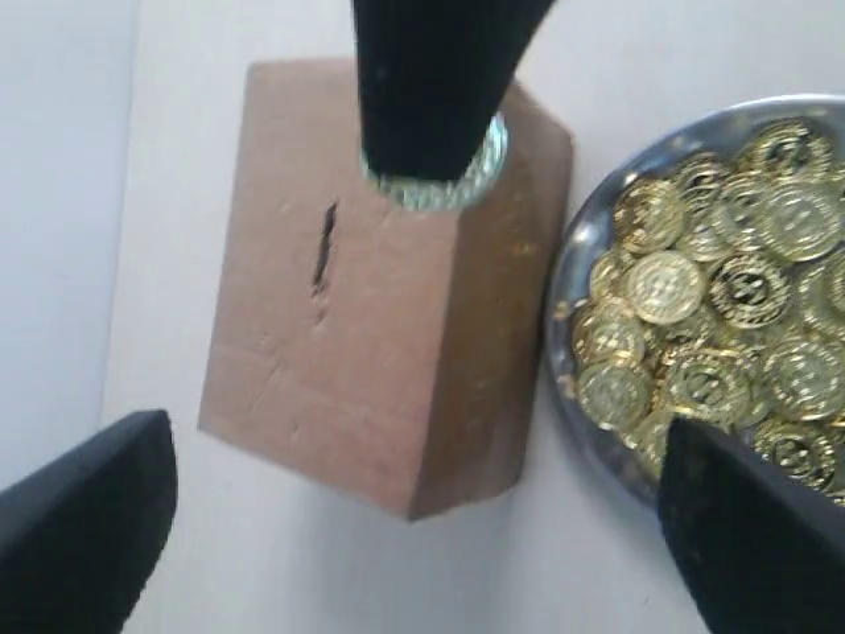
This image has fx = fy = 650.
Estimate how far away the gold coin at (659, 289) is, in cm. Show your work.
True size ~ 3.4 cm
Edges: (631, 304), (699, 270)
Size in pixels = sqrt((699 - 631)**2 + (304 - 270)**2) = 76 px
Depth = focal length * true size / size in pixels = 650 * 3.4 / 76 = 29.1 cm
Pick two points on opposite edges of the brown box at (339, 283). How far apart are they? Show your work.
True size ~ 15.9 cm
Edges: (224, 265), (538, 314)
Size in pixels = sqrt((538 - 224)**2 + (314 - 265)**2) = 318 px
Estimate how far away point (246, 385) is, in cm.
31.3
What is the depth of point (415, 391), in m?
0.260
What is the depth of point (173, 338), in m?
0.510
